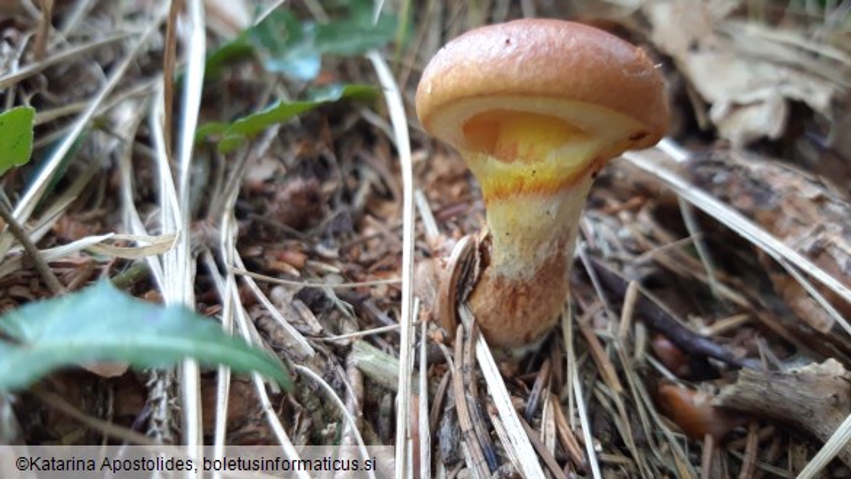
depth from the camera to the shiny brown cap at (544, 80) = 11.9 centimeters
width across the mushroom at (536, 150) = 4.0 centimeters
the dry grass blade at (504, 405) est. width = 0.3 centimeters
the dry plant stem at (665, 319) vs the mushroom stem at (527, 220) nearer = the mushroom stem
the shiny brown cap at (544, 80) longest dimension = 3.7 centimeters
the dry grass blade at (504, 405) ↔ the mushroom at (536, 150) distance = 4.7 centimeters
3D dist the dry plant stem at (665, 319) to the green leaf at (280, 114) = 9.8 centimeters
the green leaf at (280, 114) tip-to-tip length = 4.2 centimeters
